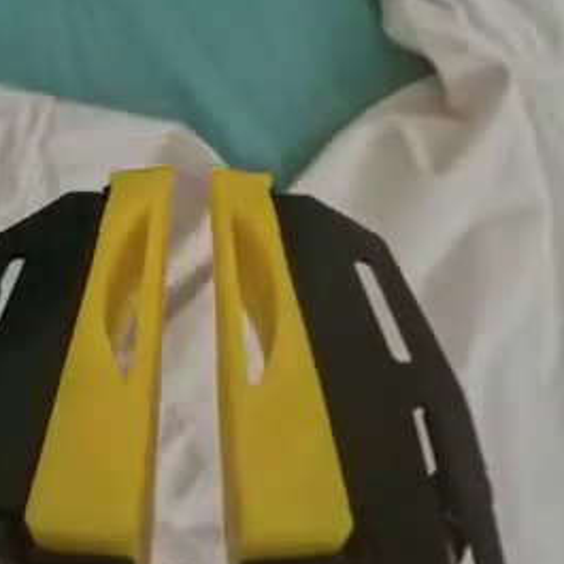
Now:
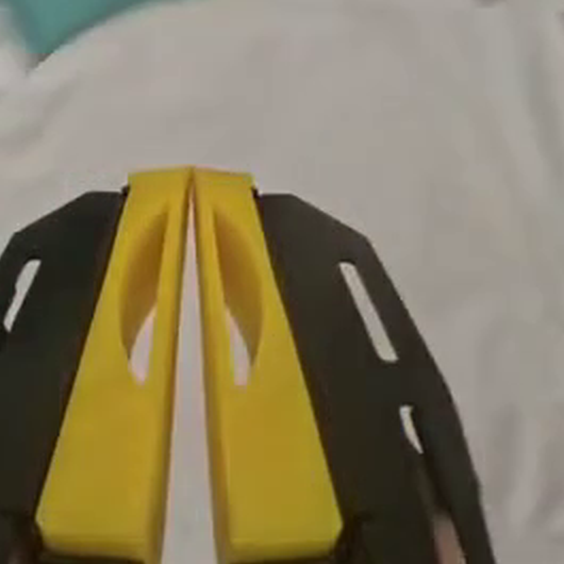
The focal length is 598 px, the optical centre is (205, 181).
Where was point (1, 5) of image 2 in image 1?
[159, 95]
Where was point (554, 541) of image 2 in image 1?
out of view
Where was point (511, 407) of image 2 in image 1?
out of view
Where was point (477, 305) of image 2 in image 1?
out of view
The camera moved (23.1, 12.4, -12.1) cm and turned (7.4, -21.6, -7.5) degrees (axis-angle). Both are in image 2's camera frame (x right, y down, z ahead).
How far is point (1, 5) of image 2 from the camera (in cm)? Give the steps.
Match in image 1: (159, 95)
Lens distortion: too large to triangulate
Depth ≈ 39.6 cm
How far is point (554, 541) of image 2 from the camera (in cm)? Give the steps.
Match in image 1: out of view, so can't triangulate
Depth ≈ 26.2 cm
